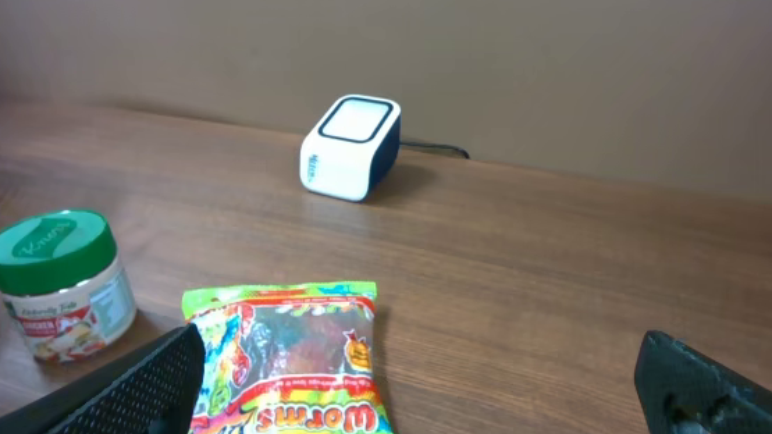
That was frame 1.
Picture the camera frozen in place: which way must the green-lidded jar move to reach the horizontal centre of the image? right
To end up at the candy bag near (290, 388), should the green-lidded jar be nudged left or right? right
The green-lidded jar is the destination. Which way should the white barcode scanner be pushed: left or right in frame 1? left
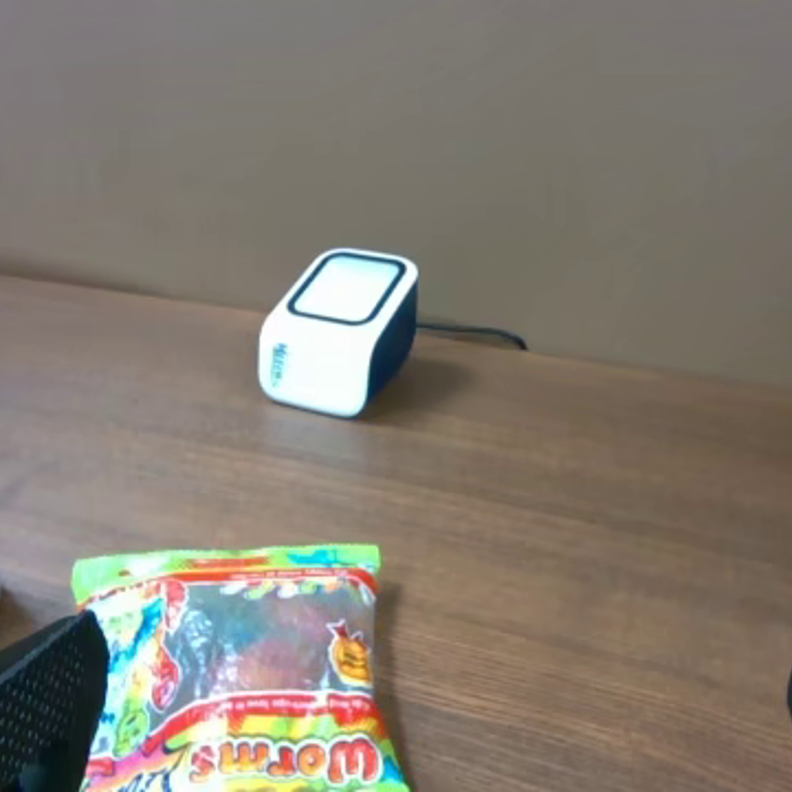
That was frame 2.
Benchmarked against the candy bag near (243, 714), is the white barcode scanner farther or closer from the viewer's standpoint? farther
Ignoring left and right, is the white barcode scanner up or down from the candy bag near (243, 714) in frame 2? up
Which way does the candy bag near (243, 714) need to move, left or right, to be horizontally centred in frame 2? right
